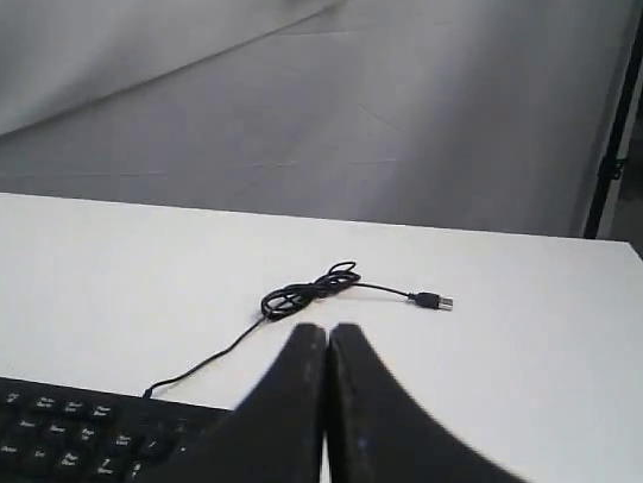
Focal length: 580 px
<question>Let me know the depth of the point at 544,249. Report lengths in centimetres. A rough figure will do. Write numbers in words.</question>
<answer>sixty-two centimetres</answer>
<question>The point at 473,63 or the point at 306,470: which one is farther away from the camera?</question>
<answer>the point at 473,63</answer>
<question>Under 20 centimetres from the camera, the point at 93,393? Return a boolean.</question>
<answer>false</answer>
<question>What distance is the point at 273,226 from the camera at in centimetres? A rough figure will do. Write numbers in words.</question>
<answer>sixty-five centimetres</answer>
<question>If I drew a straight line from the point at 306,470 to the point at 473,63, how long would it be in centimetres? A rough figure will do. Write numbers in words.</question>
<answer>ninety-four centimetres</answer>
